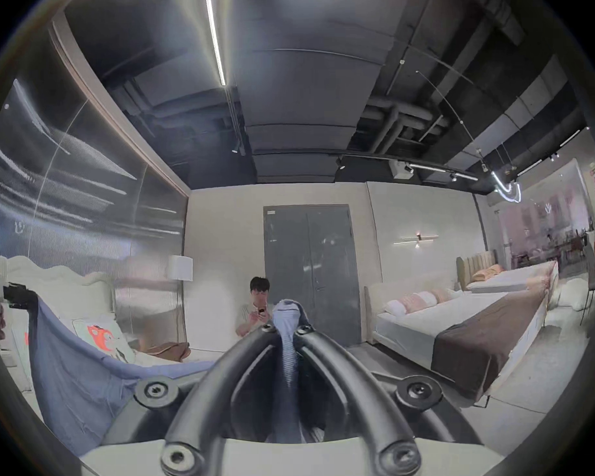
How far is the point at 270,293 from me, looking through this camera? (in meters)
2.659 m

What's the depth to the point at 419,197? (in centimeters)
325.1 cm

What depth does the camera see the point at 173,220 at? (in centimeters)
243.5 cm

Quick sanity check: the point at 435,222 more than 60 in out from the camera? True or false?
true

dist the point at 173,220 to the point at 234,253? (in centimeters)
111.4 cm

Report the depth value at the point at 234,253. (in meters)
2.748 m

